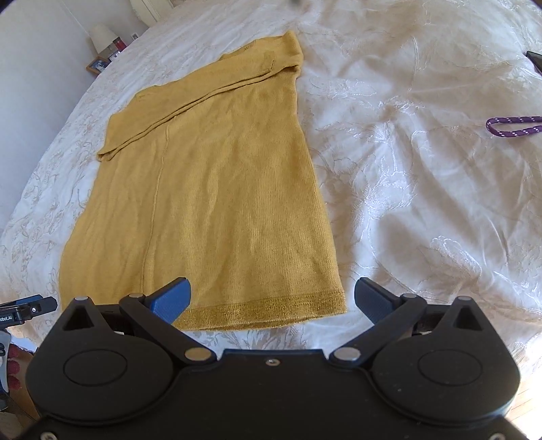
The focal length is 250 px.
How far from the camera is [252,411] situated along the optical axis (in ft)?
0.129

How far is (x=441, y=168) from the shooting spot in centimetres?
17.1

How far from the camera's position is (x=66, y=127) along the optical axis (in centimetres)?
67.3

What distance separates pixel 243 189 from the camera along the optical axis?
237 millimetres

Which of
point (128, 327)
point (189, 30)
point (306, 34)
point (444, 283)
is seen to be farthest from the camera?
point (189, 30)

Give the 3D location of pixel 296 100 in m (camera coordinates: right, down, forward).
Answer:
(0.026, -0.144, 0.273)

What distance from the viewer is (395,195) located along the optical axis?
0.599ft

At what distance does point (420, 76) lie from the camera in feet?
0.739

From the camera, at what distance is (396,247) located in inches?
6.63

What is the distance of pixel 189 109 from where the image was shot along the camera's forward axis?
0.350 m

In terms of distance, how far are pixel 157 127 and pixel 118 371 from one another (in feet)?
1.370

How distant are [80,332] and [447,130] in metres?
0.273

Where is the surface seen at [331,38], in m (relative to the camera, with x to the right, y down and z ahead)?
(0.095, -0.304, 0.330)

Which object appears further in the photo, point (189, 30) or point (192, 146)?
point (189, 30)

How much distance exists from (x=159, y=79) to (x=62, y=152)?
1.342 feet

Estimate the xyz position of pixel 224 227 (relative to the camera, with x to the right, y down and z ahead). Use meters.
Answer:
(-0.046, 0.005, 0.227)

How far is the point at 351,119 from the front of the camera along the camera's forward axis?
22.8cm

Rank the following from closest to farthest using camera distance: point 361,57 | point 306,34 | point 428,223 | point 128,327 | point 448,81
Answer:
point 128,327 < point 428,223 < point 448,81 < point 361,57 < point 306,34

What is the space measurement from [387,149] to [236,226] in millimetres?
149

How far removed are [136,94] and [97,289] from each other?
0.464 metres

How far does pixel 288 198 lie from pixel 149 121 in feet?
1.125

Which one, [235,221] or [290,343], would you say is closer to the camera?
[290,343]
